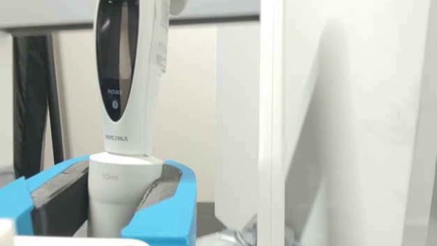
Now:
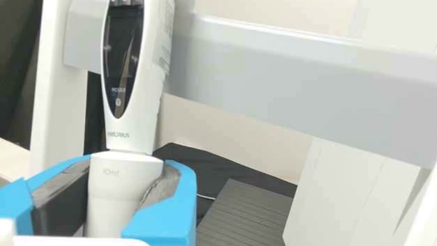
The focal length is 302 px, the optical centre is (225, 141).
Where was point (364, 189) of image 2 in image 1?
[255, 122]
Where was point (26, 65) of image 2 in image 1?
out of view
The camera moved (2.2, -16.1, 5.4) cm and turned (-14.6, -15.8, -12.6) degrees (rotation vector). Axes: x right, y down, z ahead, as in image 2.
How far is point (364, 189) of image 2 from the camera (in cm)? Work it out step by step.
In image 1: (255, 122)
Lens distortion: small
Corrected for the turn = (255, 122) rotated by (14.6, 15.8, 12.6) degrees = (361, 55)
Parallax in y = 55 - 189 = -134 px
Pixels from centre = 55 - 141 = -86 px
Depth = (focal length · move down - pixels from centre · move ahead) / parallax = (302 · (-16.1) - (-86) · 5.4) / (-134) = (-4862.2 - (-464.4)) / (-134) = -4397.8 / (-134) = 32.8 cm
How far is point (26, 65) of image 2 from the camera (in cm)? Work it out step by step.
In image 1: out of view, so can't triangulate
Depth by eye ≈ 99.4 cm
